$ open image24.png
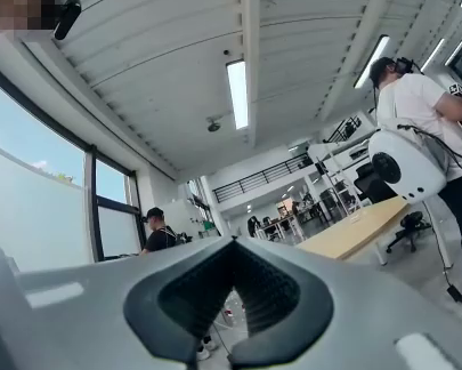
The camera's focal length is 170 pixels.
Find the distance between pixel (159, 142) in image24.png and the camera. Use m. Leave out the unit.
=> 2.61
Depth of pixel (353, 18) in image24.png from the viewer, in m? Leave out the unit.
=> 1.32
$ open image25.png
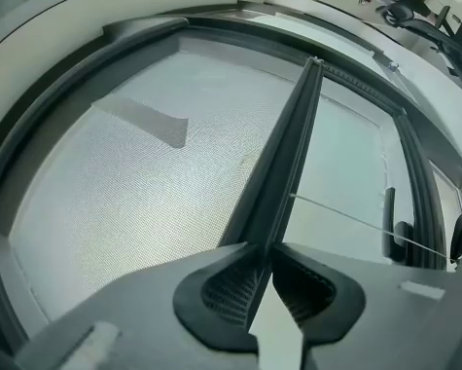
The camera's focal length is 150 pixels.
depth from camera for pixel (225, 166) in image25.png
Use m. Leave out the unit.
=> 0.22
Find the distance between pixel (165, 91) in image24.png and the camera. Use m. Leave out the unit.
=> 1.77
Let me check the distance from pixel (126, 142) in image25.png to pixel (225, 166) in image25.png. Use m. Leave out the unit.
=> 0.18
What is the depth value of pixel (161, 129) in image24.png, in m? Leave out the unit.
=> 2.36
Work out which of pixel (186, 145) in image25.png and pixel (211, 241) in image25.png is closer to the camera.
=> pixel (211, 241) in image25.png
